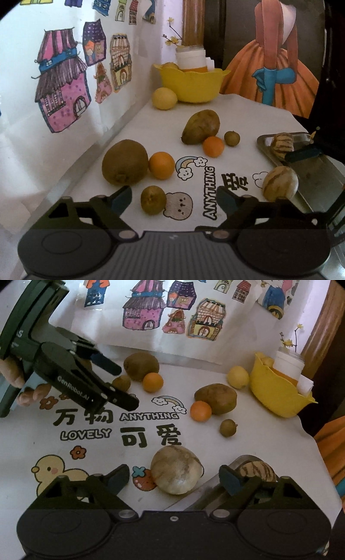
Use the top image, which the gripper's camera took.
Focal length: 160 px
| farther one between the small brownish-green fruit at 153,200 and the spot at pixel 282,111 | spot at pixel 282,111 |
| the spot at pixel 123,197 range from camera (centimeters) | 11.9 |
| camera-to-spot at pixel 72,72 distance (centimeters) | 14.0 |
| 3D dist the spot at pixel 273,187 to the spot at pixel 72,72 (centimeters) | 27.1 |
| the small brownish-green fruit at 153,200–the spot at pixel 282,111 distance (centimeters) | 55.2 |
| the spot at pixel 195,251 z distance from camera (centimeters) | 4.8 |
